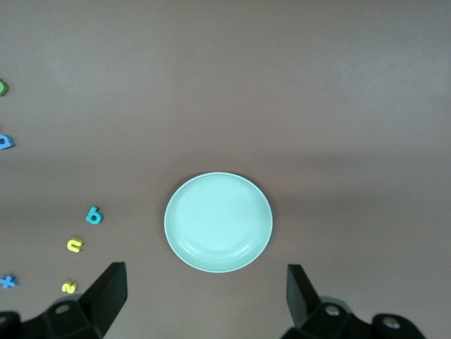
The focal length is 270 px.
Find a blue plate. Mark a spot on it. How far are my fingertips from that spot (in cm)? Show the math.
Where the fingertips would meet: at (209, 270), depth: about 16.4 cm
Blue plate: at (218, 217), depth: about 51.7 cm
Forward = object depth - fingertip depth = 51.7 - 16.4 = 35.3 cm
Right of the fingertips: about -0.5 cm
Down from the fingertips: about 2.8 cm
Straight-line distance = sqrt(forward^2 + right^2 + down^2) = sqrt(35.3^2 + (-0.5)^2 + 2.8^2) = 35.4 cm
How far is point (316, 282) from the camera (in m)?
0.558
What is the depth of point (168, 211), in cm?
49.3
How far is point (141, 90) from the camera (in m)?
0.463
